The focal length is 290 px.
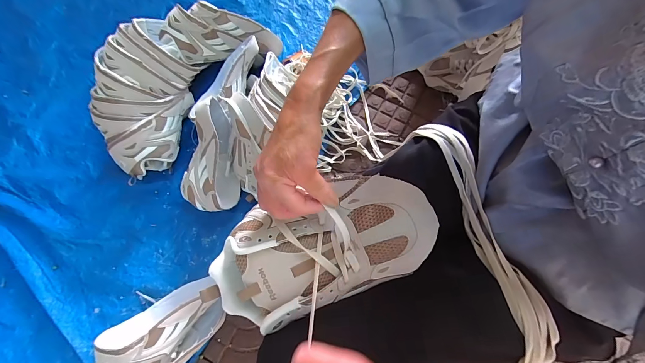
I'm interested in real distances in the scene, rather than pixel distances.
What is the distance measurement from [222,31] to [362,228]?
60.6 centimetres

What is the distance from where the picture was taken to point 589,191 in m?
0.241

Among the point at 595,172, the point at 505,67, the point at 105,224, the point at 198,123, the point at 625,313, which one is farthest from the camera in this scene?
the point at 105,224

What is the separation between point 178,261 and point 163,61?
44.3cm

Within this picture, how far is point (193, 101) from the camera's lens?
2.487 feet

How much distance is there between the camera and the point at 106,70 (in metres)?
0.584

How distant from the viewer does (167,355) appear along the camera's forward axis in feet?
1.730

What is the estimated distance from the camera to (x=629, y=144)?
199mm

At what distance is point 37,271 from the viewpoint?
0.647m

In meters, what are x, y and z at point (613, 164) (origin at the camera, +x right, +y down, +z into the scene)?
(0.213, -0.013, 0.215)

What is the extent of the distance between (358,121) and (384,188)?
491 millimetres

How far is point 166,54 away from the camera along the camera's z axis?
2.063ft

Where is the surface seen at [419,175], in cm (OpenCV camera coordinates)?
(12.1, -0.7, 36.4)

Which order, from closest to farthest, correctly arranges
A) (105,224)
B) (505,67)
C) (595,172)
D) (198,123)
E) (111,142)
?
(595,172), (505,67), (198,123), (111,142), (105,224)

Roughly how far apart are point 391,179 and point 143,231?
0.638m

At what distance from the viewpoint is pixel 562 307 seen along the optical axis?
0.305 metres

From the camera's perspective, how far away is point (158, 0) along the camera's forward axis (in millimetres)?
870

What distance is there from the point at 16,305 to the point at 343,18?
2.930ft

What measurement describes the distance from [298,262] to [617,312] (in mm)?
320

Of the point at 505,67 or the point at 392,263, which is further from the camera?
the point at 505,67

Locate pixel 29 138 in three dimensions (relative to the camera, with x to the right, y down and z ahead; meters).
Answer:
(-0.747, -0.108, 0.746)

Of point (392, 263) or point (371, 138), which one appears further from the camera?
point (371, 138)

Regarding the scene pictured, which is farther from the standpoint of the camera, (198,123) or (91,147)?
(91,147)
